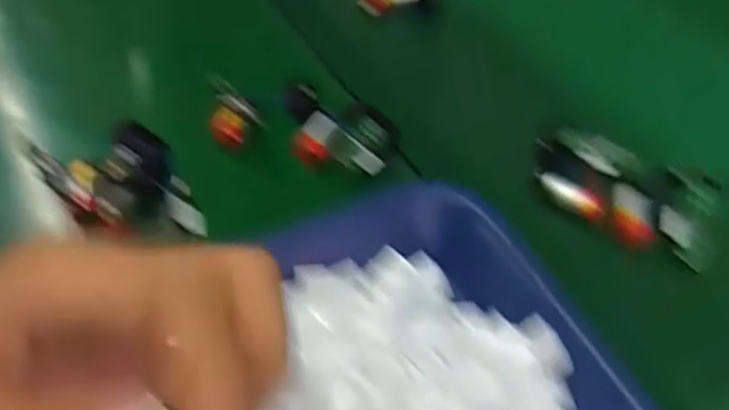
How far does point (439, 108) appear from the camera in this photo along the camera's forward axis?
1446mm

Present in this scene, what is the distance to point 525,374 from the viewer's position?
0.959 ft

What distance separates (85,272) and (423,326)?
0.187 m

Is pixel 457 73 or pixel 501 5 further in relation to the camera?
pixel 457 73

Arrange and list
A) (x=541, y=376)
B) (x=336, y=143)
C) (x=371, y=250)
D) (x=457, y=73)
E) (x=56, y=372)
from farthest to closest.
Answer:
1. (x=457, y=73)
2. (x=336, y=143)
3. (x=371, y=250)
4. (x=541, y=376)
5. (x=56, y=372)

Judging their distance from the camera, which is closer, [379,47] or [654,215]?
[654,215]

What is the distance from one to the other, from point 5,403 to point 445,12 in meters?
1.090

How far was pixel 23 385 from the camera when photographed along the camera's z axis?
0.156 metres

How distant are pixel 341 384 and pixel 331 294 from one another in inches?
1.77

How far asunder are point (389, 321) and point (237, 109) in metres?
0.155

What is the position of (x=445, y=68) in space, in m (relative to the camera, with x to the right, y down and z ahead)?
(0.165, -0.279, 1.344)

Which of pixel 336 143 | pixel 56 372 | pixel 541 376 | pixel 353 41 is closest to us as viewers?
pixel 56 372

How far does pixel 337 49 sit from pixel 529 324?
891 millimetres

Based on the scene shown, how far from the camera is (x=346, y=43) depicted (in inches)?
44.94

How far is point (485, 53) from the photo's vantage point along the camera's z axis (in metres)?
1.276

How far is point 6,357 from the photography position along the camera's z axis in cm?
15.6

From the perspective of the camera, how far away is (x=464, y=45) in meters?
1.235

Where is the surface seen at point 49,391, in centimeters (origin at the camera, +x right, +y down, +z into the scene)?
(-7.4, 4.3, 15.5)

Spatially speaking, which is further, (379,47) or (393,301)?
(379,47)

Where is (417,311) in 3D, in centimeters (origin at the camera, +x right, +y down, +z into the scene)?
(2.6, 5.1, 31.7)

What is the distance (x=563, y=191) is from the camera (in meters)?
0.359

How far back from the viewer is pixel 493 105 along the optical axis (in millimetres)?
1447
